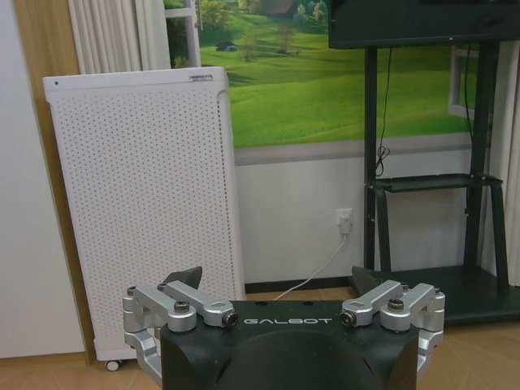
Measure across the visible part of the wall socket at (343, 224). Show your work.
Real size ≈ 12.2 cm
Opposite edges: (343, 209), (343, 233)
Size in the image = 233 − 209 = 24 px
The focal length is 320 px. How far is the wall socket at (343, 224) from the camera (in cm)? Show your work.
Depth = focal length × real size / size in the image = 320 × 12.2 / 24 = 162.7 cm
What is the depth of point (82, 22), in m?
1.248
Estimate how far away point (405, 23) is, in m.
1.202
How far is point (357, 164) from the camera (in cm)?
156.7
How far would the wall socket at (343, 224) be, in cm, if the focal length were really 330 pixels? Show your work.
Depth = focal length × real size / size in the image = 330 × 12.2 / 24 = 167.7 cm
